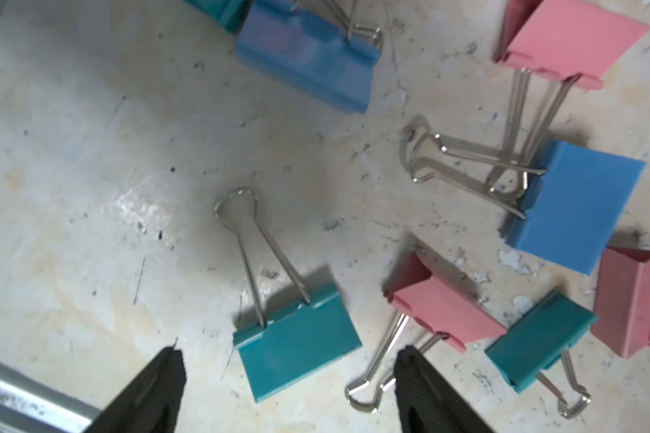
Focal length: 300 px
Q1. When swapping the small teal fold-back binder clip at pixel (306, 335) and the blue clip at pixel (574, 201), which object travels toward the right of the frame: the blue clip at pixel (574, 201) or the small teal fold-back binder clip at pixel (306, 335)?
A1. the small teal fold-back binder clip

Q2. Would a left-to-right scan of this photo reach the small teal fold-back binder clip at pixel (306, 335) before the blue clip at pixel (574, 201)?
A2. yes

